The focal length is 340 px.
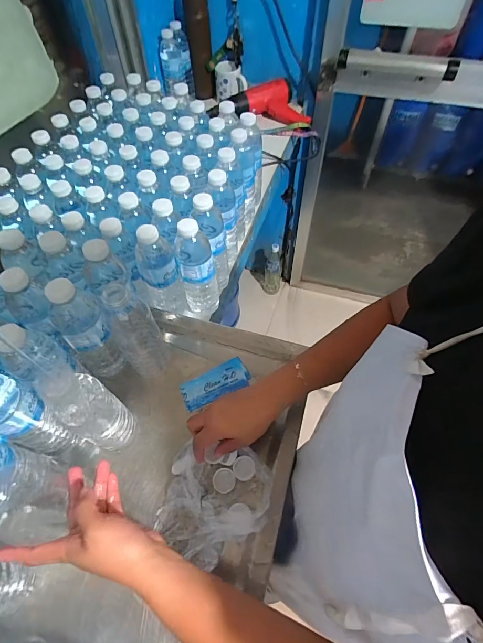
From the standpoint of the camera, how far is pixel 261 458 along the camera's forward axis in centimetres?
48.5

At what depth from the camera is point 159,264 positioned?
1.778 ft

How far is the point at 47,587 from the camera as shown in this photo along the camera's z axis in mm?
424

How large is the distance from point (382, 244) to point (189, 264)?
1723 millimetres

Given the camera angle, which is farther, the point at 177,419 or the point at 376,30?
the point at 376,30

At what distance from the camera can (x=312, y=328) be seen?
1.566 metres

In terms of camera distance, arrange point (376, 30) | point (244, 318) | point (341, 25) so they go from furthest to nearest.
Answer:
1. point (244, 318)
2. point (341, 25)
3. point (376, 30)

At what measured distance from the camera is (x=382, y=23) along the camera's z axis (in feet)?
2.762

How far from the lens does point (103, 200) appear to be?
1.868 ft

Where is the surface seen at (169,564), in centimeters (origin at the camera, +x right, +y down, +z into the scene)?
(-6.6, 22.3, 31.3)

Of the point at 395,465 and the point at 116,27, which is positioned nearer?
the point at 395,465

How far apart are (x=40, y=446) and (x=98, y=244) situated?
0.294m

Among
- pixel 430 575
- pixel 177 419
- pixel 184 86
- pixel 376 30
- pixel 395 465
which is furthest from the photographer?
pixel 376 30

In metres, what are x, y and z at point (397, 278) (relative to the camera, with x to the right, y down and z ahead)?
(0.814, -0.226, 1.780)

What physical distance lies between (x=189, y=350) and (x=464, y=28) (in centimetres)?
182.6

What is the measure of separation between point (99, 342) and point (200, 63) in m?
0.941

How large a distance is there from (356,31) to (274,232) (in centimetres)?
76.2

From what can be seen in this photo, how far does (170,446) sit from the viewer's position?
0.510 m

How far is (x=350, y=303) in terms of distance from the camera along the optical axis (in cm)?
162.2

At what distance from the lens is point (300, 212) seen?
1304 millimetres

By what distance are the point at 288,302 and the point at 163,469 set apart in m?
1.262

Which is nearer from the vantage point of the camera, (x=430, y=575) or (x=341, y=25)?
(x=430, y=575)

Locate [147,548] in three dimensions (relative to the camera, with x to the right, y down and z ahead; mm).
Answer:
(-86, 208, 312)
